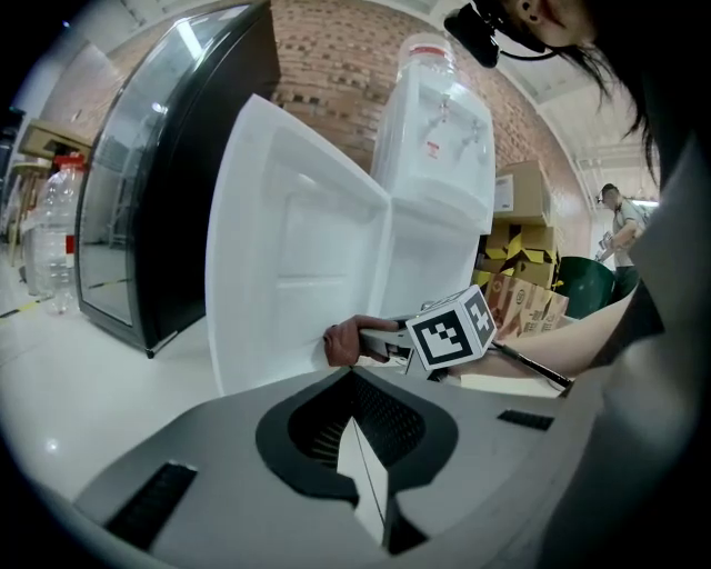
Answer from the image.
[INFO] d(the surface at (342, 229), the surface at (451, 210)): 25 cm
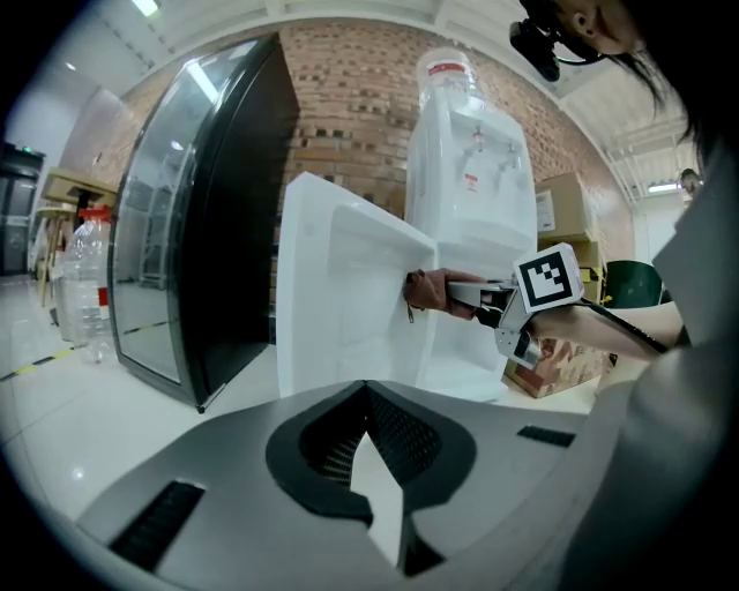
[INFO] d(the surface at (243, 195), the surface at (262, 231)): 15 cm
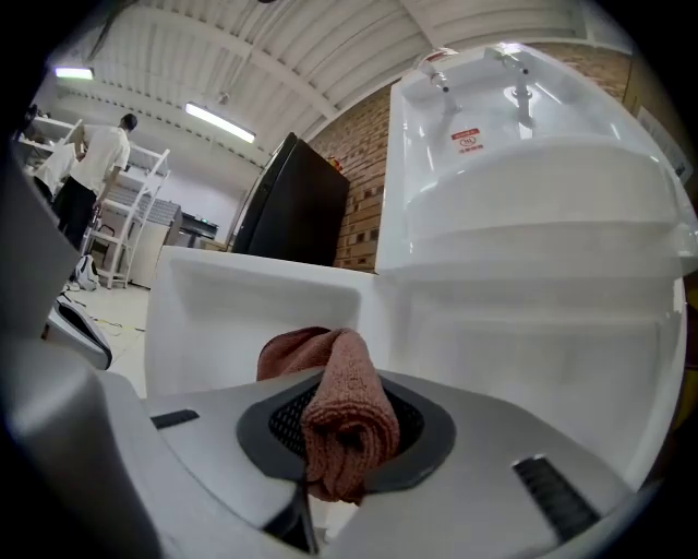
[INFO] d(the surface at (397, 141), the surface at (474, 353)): 26 cm
